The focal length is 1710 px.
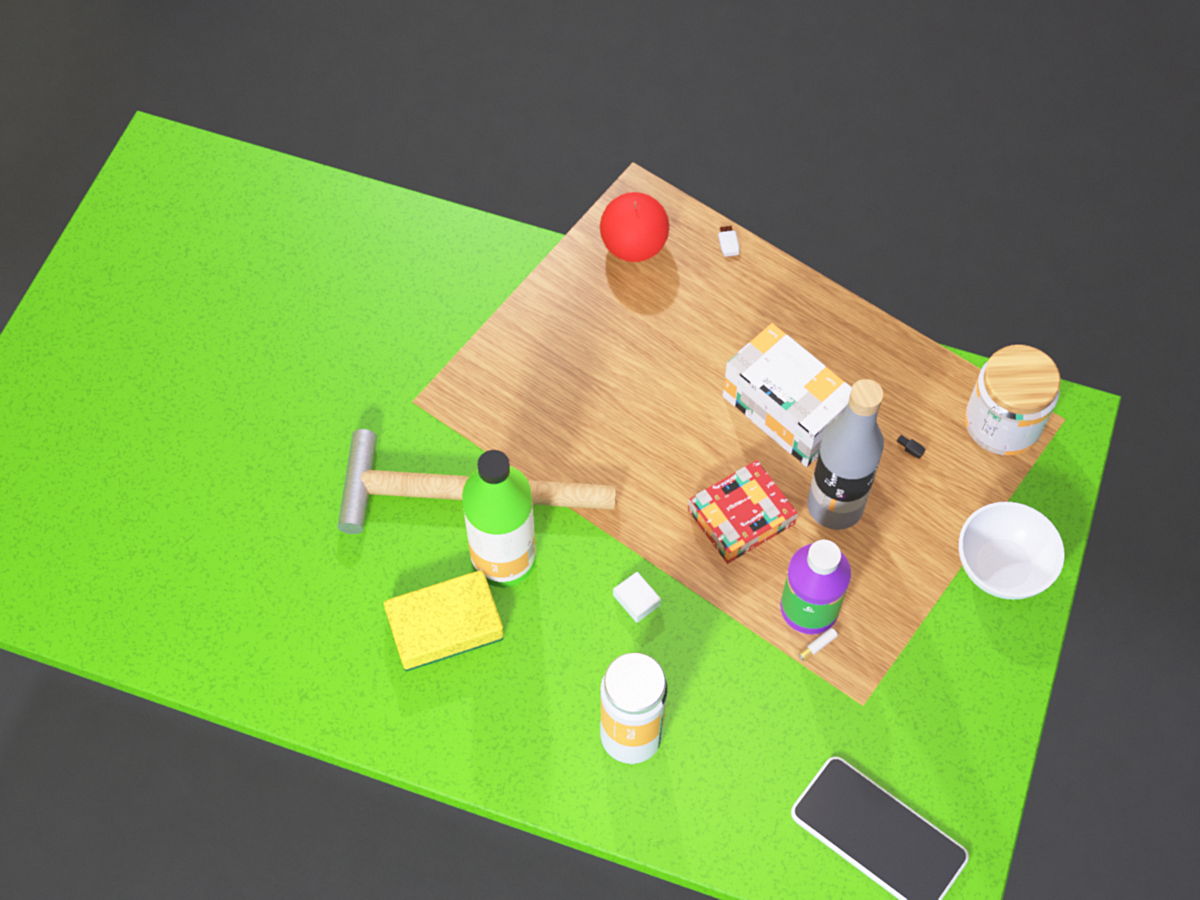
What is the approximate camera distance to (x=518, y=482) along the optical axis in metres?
1.614

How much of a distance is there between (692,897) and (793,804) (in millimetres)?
656

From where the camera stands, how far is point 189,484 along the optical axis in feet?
5.907

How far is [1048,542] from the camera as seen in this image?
5.724ft

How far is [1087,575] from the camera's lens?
2.466 meters

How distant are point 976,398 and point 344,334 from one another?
2.259 ft

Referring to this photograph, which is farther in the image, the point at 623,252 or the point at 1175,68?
the point at 1175,68

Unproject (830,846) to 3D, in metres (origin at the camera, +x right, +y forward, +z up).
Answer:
(0.218, 1.615, -0.375)

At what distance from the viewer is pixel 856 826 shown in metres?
1.621

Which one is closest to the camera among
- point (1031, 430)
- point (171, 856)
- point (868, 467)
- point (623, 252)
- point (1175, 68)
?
point (868, 467)

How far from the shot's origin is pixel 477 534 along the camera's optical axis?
1649mm

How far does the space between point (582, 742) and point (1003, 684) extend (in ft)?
1.388

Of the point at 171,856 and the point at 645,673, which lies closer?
the point at 645,673

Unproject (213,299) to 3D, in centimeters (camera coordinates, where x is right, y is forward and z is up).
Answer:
(-43.3, 191.1, 16.9)

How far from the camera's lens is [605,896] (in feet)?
7.360

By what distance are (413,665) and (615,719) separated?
9.60 inches

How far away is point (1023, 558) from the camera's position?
1.758 meters
